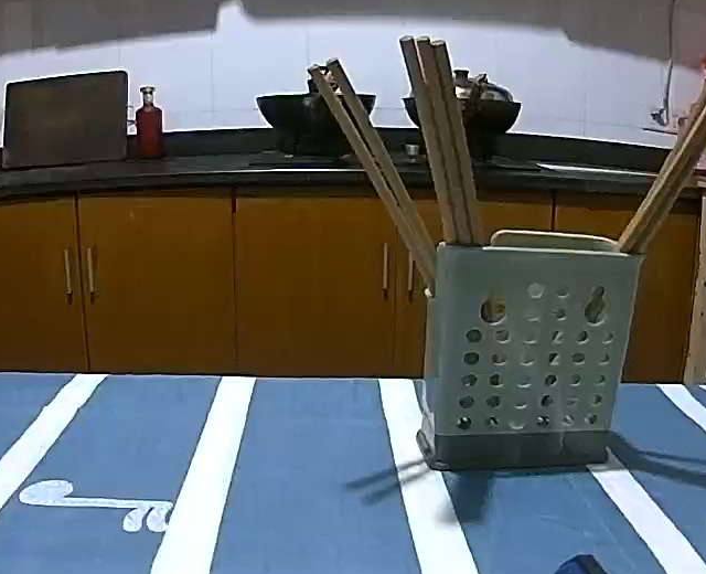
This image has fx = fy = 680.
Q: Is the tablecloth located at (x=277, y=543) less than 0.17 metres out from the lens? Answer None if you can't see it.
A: no
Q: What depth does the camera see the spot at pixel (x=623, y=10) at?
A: about 2.01 metres
